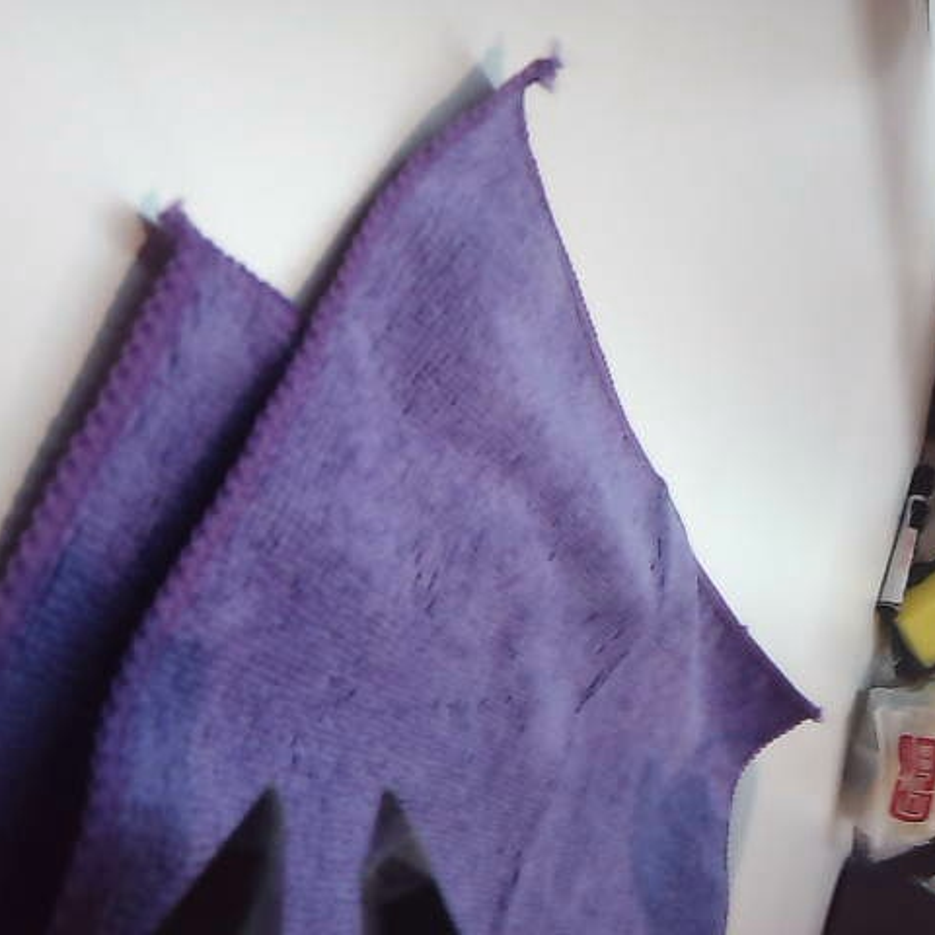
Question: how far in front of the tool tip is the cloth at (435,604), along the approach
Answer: 2.8 inches

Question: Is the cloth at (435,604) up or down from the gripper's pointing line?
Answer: down

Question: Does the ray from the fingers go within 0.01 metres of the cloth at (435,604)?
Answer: nope

